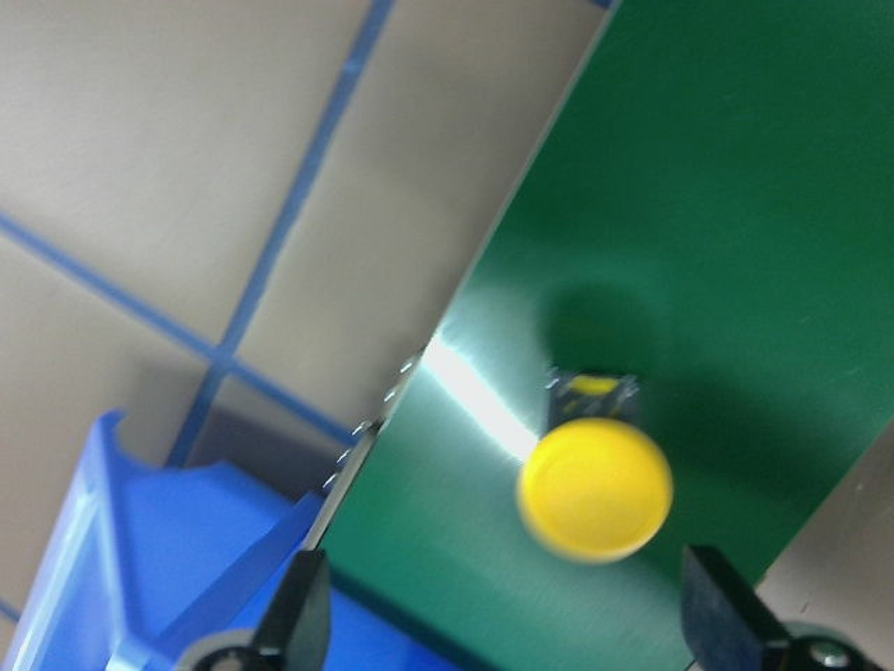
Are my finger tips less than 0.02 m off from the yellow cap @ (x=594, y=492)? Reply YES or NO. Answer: NO
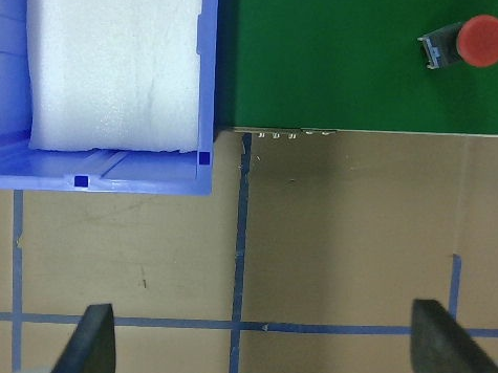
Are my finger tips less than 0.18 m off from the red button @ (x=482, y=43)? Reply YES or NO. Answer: NO
